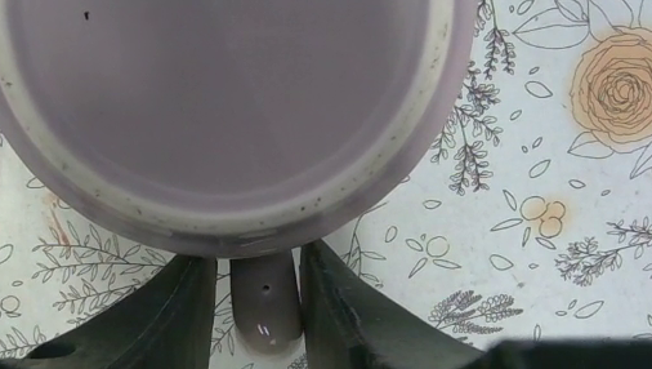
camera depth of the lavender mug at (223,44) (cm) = 11.6
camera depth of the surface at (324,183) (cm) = 12.0
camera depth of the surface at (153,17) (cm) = 11.3
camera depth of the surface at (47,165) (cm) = 11.4
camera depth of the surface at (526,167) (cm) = 20.7
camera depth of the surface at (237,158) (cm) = 11.9
